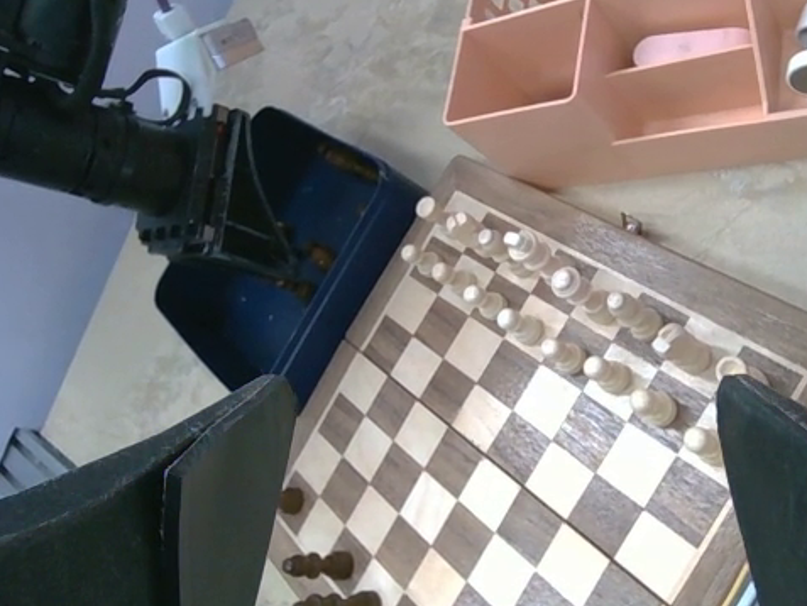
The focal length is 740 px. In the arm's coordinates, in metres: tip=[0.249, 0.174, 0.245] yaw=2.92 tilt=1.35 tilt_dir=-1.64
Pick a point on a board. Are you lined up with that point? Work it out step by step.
Board: pixel (525, 512)
Going straight down, the gripper lands at: (785, 512)
Offset right in the image ≈ -0.129 m
Offset up in the image ≈ 0.011 m
Image right, in the arm's axes = (cos(yaw), sin(yaw)) = (cos(2.92), sin(2.92)) = (-0.976, 0.220)
Image up, in the arm's axes = (-sin(yaw), cos(yaw)) = (-0.220, -0.976)
Move = offset right * image right + offset up * image up = -0.129 * (-0.976, 0.220) + 0.011 * (-0.220, -0.976) = (0.123, -0.039) m
New position = tip + move = (0.249, 0.174) + (0.123, -0.039) = (0.372, 0.135) m
Length of the move = sqrt(0.123^2 + (-0.039)^2) = 0.129 m
Lined up (within 0.02 m)? 0.129 >= 0.02, so no
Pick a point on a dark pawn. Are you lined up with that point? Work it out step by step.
Dark pawn: pixel (310, 564)
Going straight down, the gripper lands at: (785, 512)
Offset right in the image ≈ -0.252 m
Offset up in the image ≈ -0.012 m
Image right, in the arm's axes = (cos(yaw), sin(yaw)) = (cos(2.92), sin(2.92)) = (-0.976, 0.220)
Image up, in the arm's axes = (-sin(yaw), cos(yaw)) = (-0.220, -0.976)
Move = offset right * image right + offset up * image up = -0.252 * (-0.976, 0.220) + (-0.012) * (-0.220, -0.976) = (0.249, -0.044) m
New position = tip + move = (0.249, 0.174) + (0.249, -0.044) = (0.498, 0.130) m
Length of the move = sqrt(0.249^2 + (-0.044)^2) = 0.253 m
Lined up (within 0.02 m)? 0.253 >= 0.02, so no
